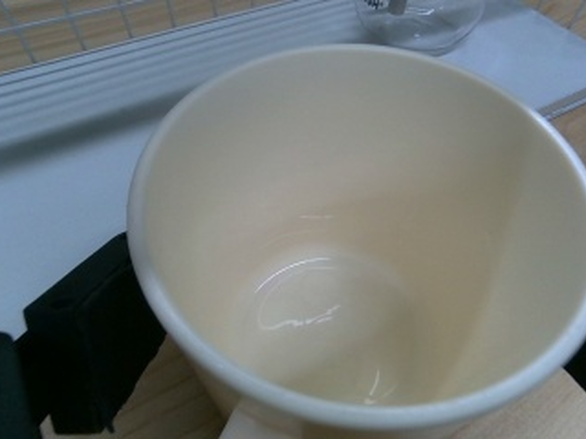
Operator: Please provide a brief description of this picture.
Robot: A cream-coloured mug is seen from above at close range, with black gripper parts at the edges, a wooden surface beneath, and a pale panel, a clear object and a wire grid behind it.
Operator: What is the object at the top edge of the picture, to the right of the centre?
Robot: It is a clear, transparent object with a rounded base, and it is only partly in view.
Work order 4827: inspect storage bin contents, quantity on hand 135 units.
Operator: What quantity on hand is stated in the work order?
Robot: 135 units
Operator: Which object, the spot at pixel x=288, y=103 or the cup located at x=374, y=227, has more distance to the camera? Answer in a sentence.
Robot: For the spot at pixel x=288, y=103 versus the cup located at x=374, y=227, the deeper object is the cup located at x=374, y=227.
